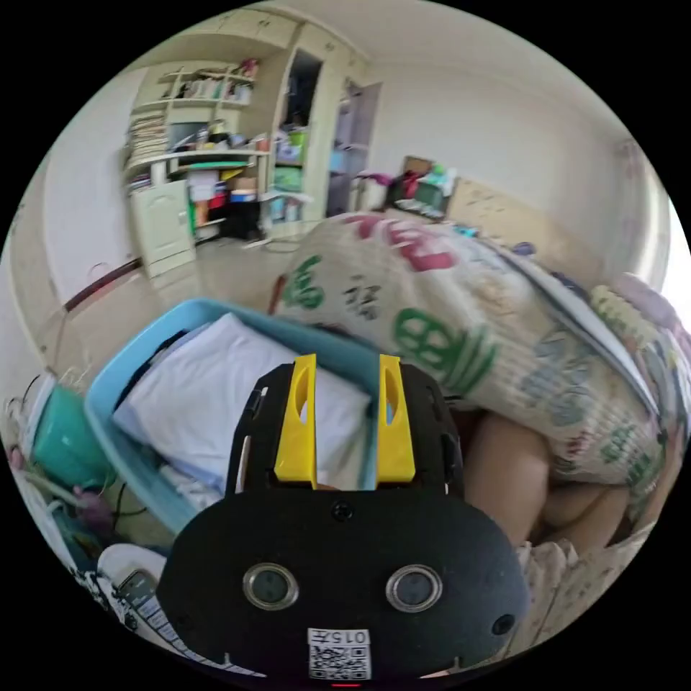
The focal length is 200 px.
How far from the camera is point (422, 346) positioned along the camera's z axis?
0.35 m

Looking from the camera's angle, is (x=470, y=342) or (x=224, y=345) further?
(x=224, y=345)

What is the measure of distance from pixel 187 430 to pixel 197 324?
443 millimetres

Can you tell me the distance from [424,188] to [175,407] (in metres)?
3.88

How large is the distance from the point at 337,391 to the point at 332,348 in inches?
4.37

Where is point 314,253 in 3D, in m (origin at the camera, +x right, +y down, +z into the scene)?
(-0.082, -0.229, 0.434)

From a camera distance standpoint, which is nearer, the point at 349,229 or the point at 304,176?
the point at 349,229

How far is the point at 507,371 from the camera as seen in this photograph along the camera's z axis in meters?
0.29

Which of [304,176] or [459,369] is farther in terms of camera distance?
[304,176]

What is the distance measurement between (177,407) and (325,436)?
316mm

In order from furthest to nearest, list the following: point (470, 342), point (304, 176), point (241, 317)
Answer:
point (304, 176), point (241, 317), point (470, 342)

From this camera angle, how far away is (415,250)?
0.34m

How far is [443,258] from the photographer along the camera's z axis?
0.34 m

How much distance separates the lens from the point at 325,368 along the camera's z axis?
521mm

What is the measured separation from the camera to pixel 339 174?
309.7 centimetres

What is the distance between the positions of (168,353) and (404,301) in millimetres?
557

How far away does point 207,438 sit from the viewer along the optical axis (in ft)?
0.98

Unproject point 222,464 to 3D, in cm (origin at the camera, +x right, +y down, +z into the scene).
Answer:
(-22.0, 19.5, 27.8)

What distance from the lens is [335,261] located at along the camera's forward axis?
403 mm

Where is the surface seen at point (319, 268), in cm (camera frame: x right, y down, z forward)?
(-6.6, -18.9, 42.9)

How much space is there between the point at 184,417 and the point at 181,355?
0.17 m

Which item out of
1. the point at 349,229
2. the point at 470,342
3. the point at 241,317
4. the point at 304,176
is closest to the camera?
the point at 470,342

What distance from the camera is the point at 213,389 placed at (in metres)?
0.37
